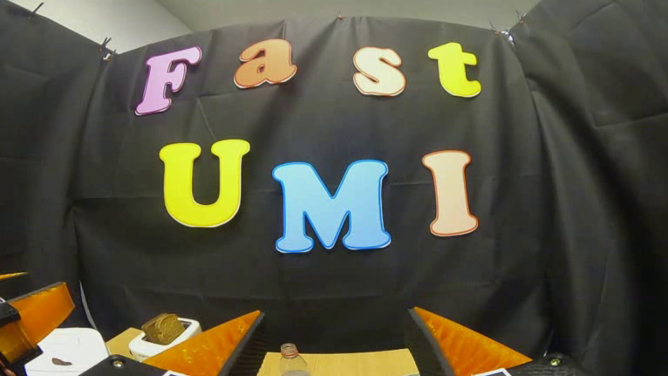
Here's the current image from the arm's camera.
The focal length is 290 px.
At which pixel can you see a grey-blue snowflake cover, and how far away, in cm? not in view
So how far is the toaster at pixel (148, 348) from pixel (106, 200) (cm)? 64.6 cm
